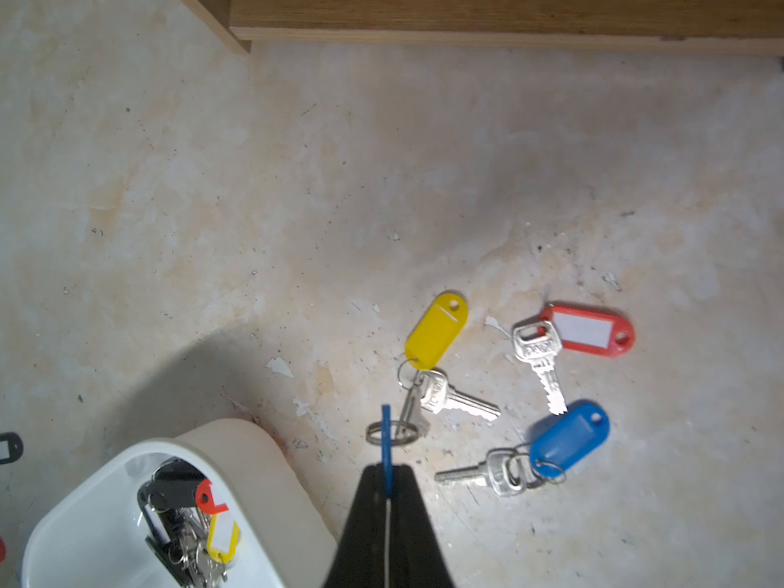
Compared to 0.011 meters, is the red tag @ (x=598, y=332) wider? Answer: yes
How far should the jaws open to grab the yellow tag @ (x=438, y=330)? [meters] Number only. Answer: 0.022
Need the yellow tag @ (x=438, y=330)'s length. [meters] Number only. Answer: 0.048
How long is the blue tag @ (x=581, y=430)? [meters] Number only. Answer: 0.049
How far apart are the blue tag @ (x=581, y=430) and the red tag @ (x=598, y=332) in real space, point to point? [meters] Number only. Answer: 0.051
